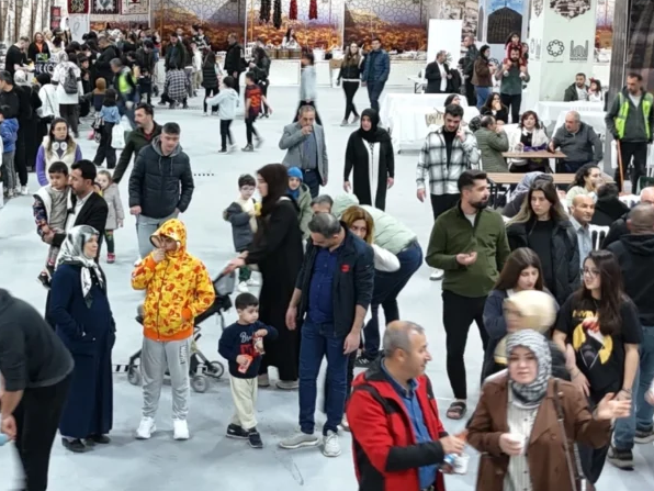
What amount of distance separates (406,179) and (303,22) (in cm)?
1908

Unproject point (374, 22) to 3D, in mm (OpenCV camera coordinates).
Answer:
(1334, -6235, 35010)

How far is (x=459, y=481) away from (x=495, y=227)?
4.77 ft

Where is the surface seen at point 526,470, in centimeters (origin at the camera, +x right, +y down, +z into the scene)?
(71, 80, 448)

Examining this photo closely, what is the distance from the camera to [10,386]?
213 inches

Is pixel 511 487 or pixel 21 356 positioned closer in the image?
pixel 511 487

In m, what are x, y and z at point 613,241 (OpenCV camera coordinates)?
(1.60, -0.03, 7.05)

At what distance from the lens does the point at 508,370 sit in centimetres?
444

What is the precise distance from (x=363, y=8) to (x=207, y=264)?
24.7m

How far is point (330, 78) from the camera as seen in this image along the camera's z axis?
3076cm

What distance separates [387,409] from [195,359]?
3954 mm

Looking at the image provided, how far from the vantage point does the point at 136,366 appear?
806 centimetres

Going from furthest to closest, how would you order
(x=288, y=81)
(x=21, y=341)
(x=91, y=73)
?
(x=288, y=81), (x=91, y=73), (x=21, y=341)

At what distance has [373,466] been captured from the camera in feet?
14.4

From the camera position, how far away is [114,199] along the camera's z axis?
33.5 feet

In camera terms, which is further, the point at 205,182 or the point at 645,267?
the point at 205,182

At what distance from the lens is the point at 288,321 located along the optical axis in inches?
275

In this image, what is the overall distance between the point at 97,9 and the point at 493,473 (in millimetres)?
32322

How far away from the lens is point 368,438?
14.2 ft

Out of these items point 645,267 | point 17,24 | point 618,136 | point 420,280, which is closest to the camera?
point 645,267

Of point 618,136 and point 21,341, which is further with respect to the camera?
point 618,136

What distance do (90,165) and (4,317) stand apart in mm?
2862

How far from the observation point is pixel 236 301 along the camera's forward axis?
274 inches
